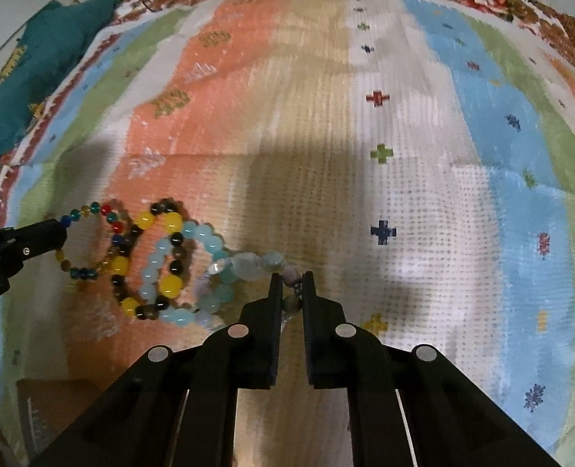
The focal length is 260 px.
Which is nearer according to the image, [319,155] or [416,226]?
[416,226]

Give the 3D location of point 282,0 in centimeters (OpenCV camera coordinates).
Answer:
(-1.3, -37.0, 28.6)

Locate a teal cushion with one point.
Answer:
[32, 84]

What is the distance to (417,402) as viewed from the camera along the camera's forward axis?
5.4 centimetres

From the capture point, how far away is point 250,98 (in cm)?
20.5

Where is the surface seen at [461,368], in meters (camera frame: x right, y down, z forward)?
(0.102, 0.082, 0.112)

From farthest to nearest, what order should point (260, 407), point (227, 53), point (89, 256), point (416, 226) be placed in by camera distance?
point (227, 53), point (89, 256), point (416, 226), point (260, 407)

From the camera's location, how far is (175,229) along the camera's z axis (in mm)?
155

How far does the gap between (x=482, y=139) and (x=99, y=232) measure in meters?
0.331

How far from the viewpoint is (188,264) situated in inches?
6.26

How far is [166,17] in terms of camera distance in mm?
347

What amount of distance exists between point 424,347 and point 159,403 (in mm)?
79

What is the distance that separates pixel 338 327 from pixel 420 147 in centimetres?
14.8

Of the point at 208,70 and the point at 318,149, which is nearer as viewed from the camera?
the point at 318,149

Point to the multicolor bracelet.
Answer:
[87,240]

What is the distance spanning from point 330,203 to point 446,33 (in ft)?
1.095

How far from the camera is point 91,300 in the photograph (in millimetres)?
158

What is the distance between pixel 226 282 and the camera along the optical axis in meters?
0.151

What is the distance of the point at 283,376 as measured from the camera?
128 mm
